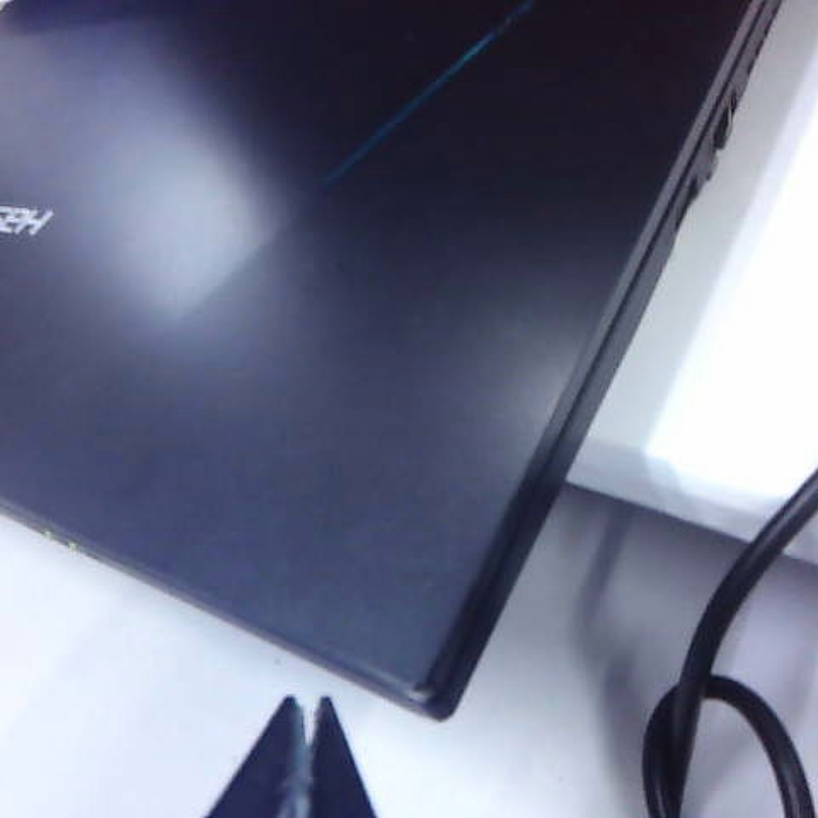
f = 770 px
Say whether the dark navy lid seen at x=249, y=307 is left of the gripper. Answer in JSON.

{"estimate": true}

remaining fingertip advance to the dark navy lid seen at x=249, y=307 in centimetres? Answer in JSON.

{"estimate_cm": 9.2}

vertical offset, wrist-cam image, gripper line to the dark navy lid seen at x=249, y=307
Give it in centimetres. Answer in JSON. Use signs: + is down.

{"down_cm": -1.2}

